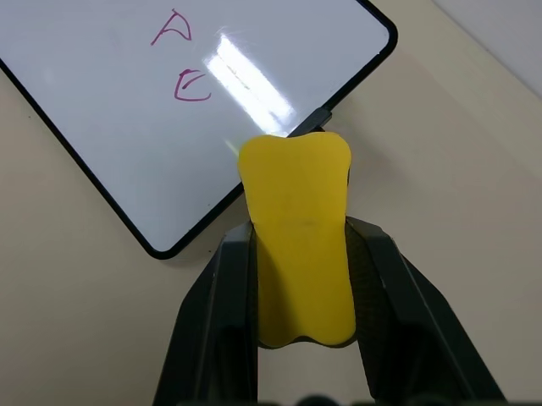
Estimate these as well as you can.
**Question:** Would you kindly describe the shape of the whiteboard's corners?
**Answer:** The whiteboard's corners are rounded.

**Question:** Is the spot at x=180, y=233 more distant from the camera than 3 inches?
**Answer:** Yes.

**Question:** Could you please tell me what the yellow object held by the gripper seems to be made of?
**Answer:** Foam or sponge-like material

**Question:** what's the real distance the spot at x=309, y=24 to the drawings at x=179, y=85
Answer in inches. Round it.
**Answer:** 3 inches.

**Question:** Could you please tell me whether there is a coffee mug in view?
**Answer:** No, there is no coffee mug in view.

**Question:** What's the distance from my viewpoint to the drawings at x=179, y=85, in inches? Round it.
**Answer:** 8 inches.

